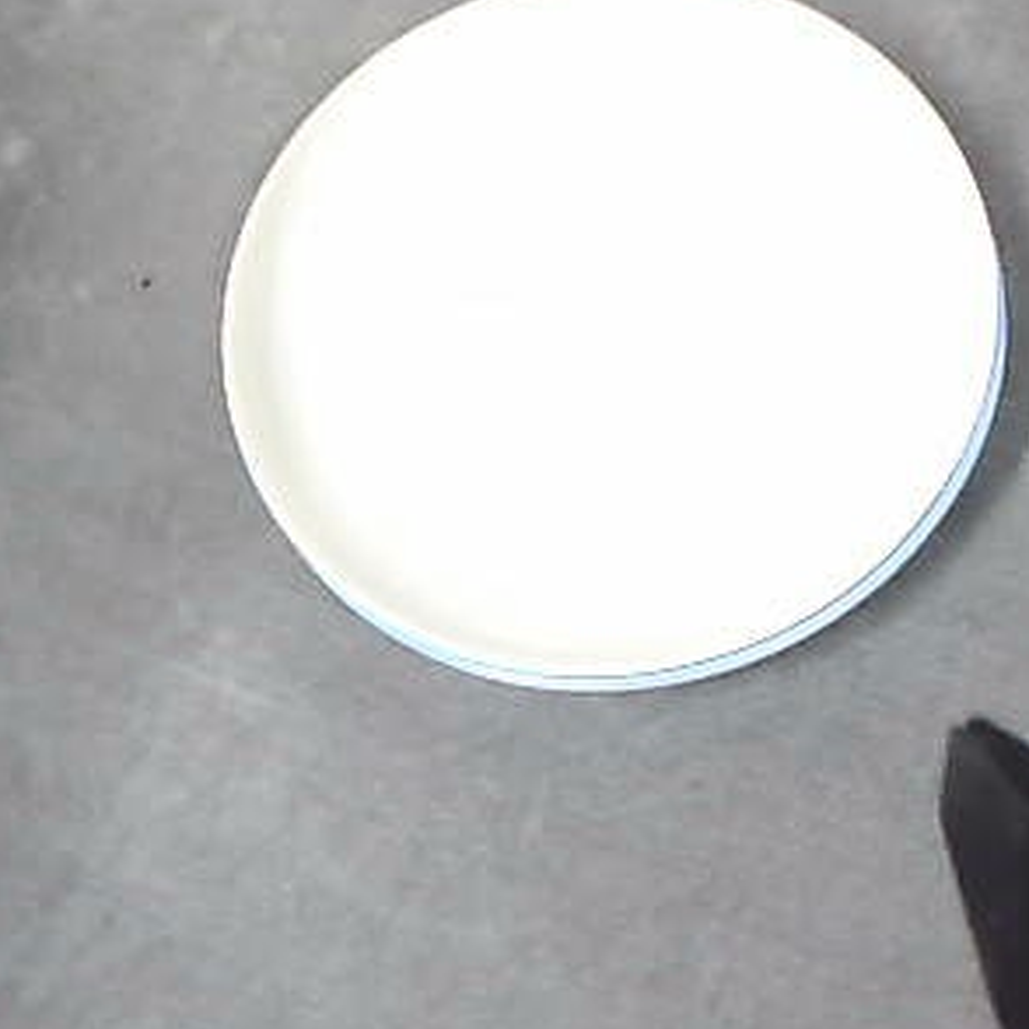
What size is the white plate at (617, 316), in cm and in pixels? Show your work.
True size ~ 20.7 cm
Opposite edges: (264, 506), (965, 155)
Apparent size = sqrt((965 - 264)**2 + (506 - 155)**2) = 784 px
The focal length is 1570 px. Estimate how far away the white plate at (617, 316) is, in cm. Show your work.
Depth = focal length * true size / apparent size = 1570 * 20.7 / 784 = 41.5 cm
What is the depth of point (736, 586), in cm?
39.8
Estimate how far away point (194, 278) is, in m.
0.487
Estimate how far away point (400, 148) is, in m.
0.482
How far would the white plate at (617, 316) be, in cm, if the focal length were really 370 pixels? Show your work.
Depth = focal length * true size / apparent size = 370 * 20.7 / 784 = 9.8 cm
